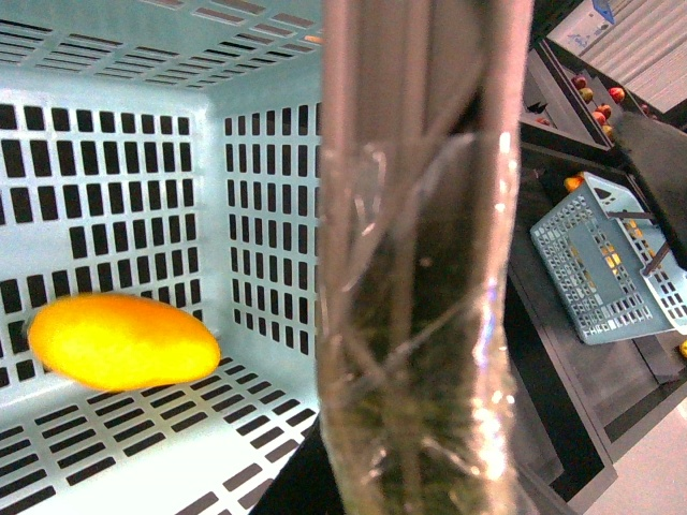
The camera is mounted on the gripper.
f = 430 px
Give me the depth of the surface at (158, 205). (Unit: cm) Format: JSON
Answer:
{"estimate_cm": 29.5}
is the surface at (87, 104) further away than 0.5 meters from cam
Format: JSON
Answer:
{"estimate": false}
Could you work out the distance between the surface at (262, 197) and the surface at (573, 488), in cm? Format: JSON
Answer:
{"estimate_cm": 66.8}
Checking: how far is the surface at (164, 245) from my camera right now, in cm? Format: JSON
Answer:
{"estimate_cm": 30.1}
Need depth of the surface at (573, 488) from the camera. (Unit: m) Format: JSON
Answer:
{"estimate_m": 0.649}
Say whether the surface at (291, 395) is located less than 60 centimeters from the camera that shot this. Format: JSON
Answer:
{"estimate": true}
